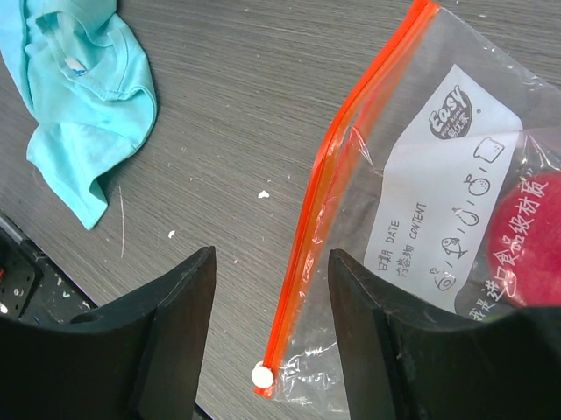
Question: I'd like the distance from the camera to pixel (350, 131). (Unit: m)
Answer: Depth: 0.17 m.

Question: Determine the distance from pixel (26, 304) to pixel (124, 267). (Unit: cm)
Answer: I'd say 17 cm.

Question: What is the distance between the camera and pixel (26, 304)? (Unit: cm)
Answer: 42 cm from the camera.

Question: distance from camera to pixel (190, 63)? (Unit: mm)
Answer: About 355 mm.

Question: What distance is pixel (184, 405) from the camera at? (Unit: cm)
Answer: Close to 10 cm.

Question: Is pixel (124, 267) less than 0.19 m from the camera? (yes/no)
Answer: No

